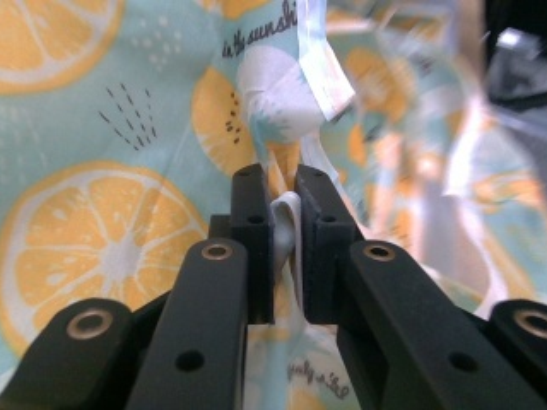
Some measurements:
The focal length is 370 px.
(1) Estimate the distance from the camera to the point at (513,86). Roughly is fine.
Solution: around 1304 mm
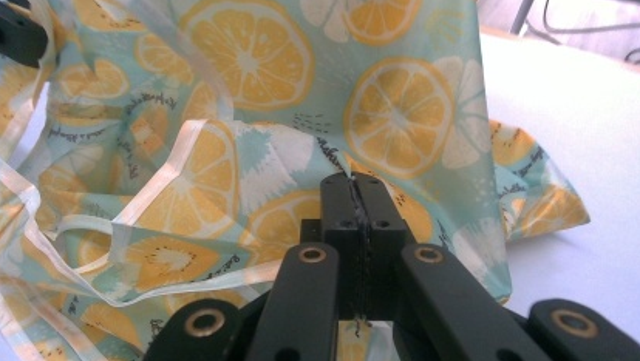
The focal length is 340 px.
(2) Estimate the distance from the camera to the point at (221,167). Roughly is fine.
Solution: around 116 mm
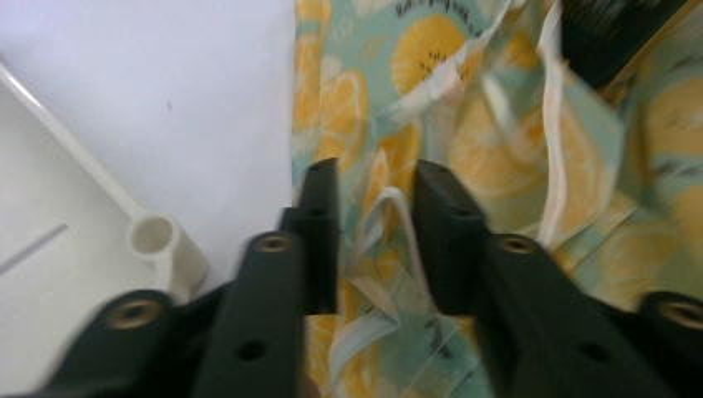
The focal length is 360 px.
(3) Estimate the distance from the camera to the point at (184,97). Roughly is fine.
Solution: around 186 mm
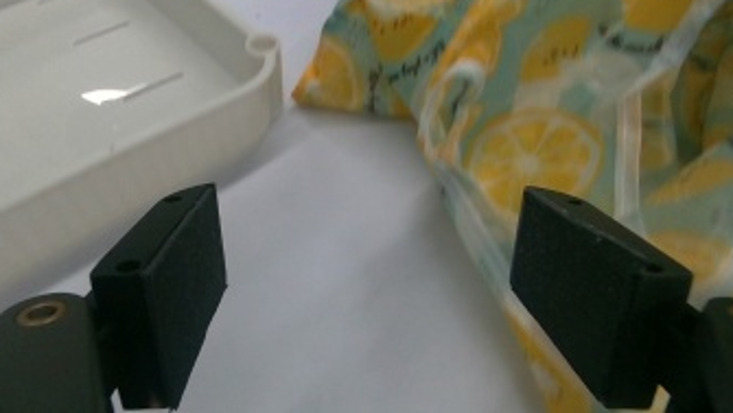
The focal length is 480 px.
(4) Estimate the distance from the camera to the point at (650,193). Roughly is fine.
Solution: around 179 mm
